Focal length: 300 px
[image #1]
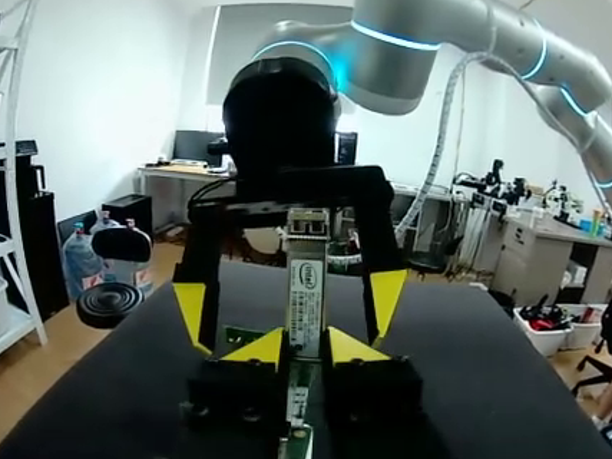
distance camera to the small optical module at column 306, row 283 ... 0.11 m
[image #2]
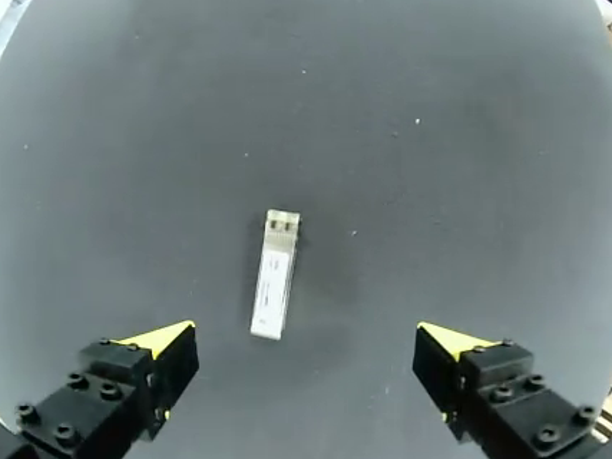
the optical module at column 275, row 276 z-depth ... 0.13 m
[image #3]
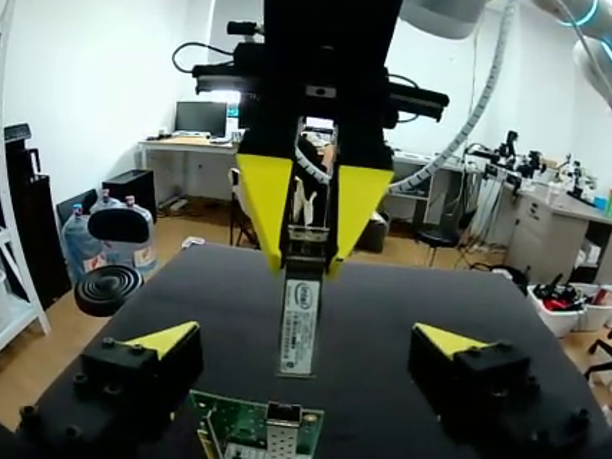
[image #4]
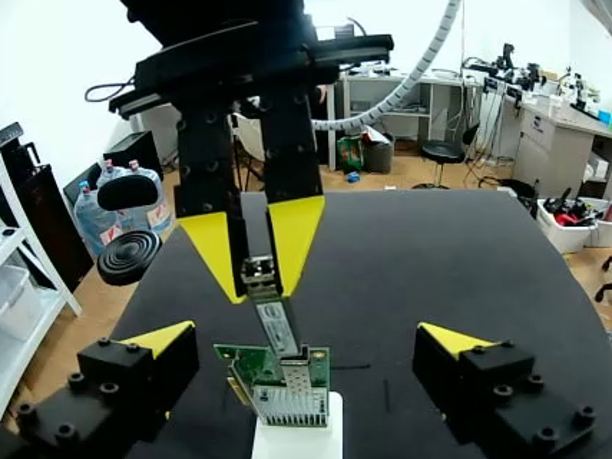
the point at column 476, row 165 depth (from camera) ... 2.37 m
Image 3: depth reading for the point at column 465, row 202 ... 2.30 m
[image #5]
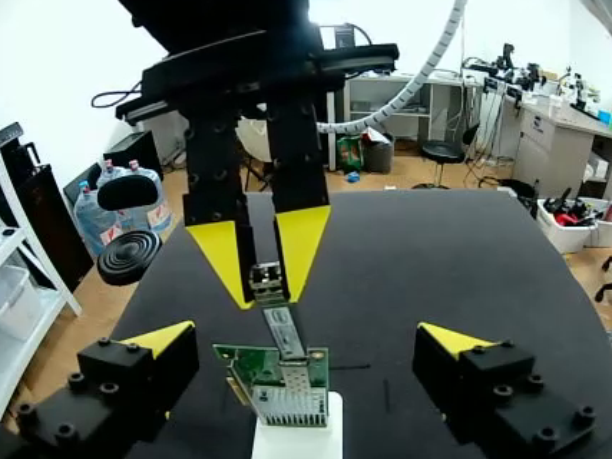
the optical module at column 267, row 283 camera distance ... 0.12 m
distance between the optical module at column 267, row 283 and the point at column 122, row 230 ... 1.95 m
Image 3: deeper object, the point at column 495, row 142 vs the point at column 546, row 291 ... the point at column 495, row 142
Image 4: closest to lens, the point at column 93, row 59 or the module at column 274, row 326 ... the module at column 274, row 326
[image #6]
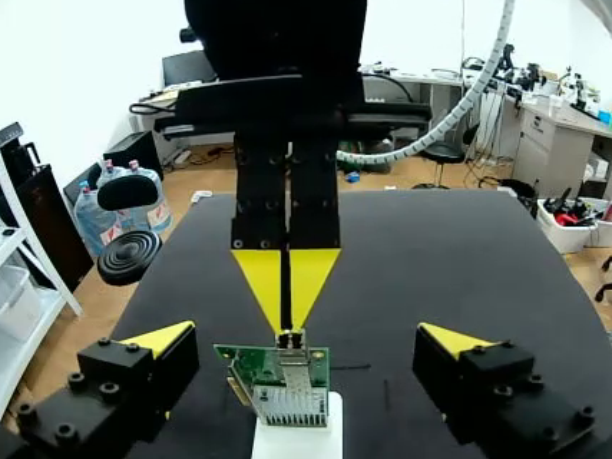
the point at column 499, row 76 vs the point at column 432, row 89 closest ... the point at column 499, row 76
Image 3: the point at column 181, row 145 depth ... 2.32 m
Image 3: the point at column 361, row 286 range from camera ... 0.50 m
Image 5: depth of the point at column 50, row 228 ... 1.23 m
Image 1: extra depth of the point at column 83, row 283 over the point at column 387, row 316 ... 1.36 m
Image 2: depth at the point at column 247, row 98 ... 0.14 m
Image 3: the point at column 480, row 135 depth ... 2.53 m
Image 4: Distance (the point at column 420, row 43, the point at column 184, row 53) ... 2.90 m
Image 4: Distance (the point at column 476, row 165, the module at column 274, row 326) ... 2.80 m
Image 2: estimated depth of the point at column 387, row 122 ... 0.13 m
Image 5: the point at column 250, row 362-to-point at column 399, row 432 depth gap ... 0.06 m
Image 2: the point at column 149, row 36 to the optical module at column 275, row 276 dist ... 0.17 m
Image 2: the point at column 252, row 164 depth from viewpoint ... 0.14 m
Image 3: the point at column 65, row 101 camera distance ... 1.45 m
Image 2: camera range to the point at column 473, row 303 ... 0.13 m
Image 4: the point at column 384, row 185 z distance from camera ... 2.18 m
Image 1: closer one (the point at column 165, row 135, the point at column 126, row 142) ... the point at column 126, row 142
